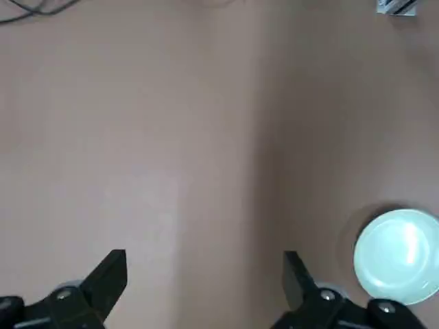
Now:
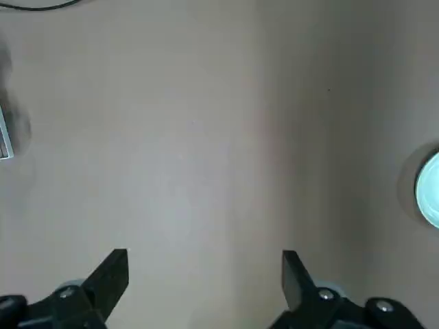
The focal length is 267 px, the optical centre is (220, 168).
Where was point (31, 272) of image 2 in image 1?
out of view
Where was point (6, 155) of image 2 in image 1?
out of view
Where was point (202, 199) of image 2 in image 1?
[130, 241]
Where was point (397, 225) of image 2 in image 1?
[338, 284]
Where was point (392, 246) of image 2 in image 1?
hidden
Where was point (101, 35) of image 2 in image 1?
[35, 58]
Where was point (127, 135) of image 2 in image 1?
[55, 165]
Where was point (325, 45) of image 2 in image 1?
[271, 90]
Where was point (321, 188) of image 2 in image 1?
[260, 239]
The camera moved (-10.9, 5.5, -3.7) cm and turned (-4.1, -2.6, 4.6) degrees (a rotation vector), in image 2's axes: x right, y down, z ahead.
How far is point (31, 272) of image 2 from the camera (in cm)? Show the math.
Match in image 1: out of view, so can't triangulate
Depth by eye ≈ 65.4 cm
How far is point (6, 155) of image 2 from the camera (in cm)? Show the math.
Match in image 1: out of view, so can't triangulate
Depth by eye ≈ 60.5 cm
